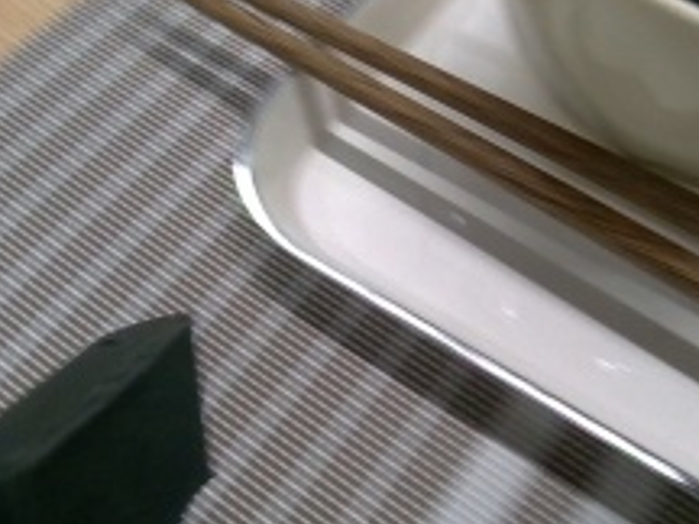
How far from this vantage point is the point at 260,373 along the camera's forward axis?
0.482 ft

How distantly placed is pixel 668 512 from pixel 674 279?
0.046m

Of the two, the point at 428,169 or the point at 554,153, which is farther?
the point at 428,169

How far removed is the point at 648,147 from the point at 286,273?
0.080m

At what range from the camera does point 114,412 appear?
71 millimetres

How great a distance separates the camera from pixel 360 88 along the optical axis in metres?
0.155

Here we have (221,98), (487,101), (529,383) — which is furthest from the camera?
(221,98)

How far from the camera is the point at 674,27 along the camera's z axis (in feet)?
0.320

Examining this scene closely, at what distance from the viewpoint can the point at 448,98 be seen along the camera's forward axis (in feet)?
0.488

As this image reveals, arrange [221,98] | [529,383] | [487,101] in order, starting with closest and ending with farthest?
[529,383]
[487,101]
[221,98]

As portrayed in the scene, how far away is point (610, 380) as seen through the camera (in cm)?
13.7

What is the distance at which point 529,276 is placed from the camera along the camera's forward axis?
0.150 meters

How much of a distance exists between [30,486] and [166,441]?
19 millimetres

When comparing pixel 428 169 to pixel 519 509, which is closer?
pixel 519 509

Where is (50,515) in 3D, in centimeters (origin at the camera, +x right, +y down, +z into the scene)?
(-2.5, 2.2, 6.3)

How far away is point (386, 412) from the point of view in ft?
0.460

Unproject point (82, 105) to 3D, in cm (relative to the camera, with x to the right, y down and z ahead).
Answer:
(-6.3, -3.8, 18.5)

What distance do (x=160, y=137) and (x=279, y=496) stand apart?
91mm

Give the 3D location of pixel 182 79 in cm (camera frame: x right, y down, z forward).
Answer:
(-4.0, -4.5, 18.6)

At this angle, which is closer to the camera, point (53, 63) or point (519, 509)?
point (519, 509)

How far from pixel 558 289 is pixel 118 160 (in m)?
0.106

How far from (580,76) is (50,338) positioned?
0.387 feet

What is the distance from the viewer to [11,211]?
171 millimetres
